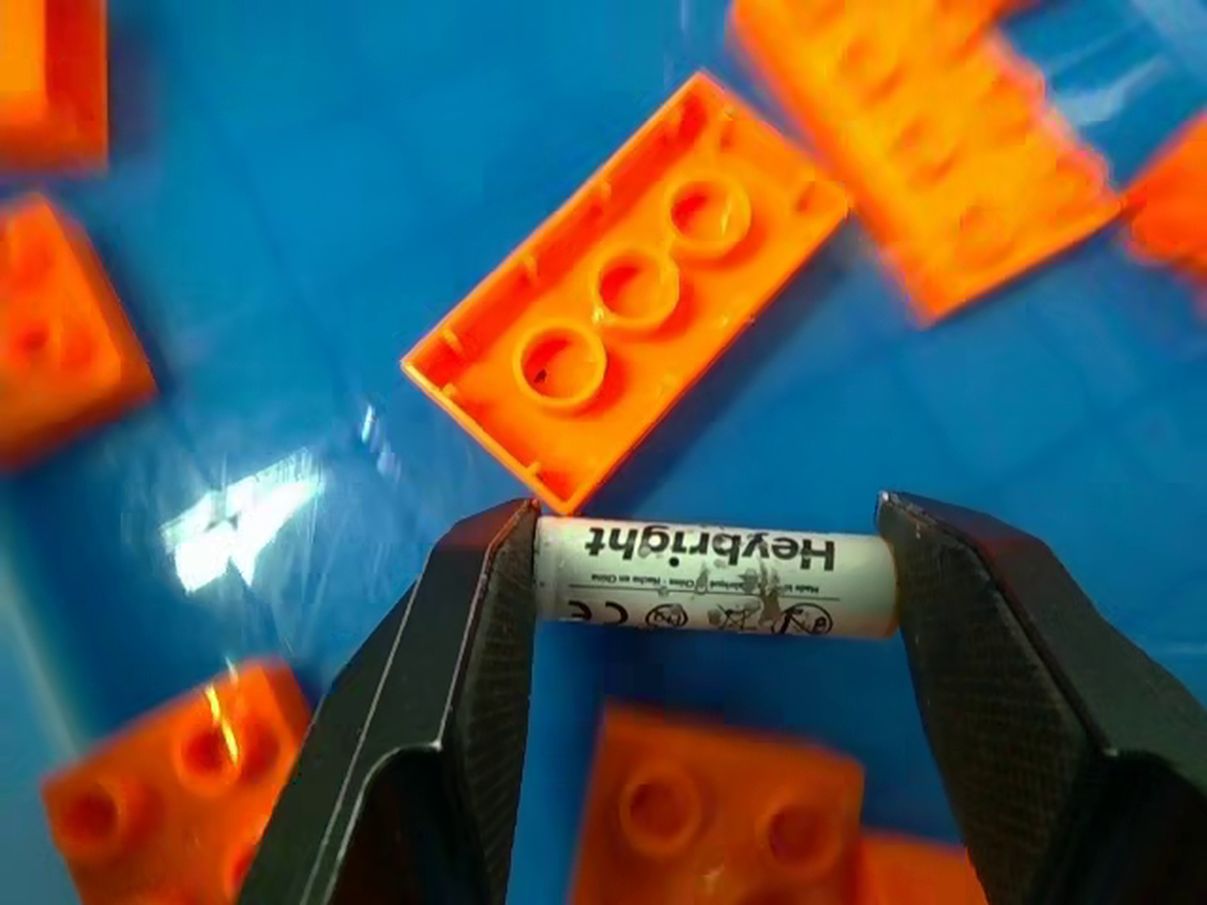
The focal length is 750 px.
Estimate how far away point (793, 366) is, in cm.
11.9
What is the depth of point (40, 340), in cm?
11.0
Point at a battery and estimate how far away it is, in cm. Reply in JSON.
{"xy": [606, 574], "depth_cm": 9.6}
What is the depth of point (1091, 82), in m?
0.13
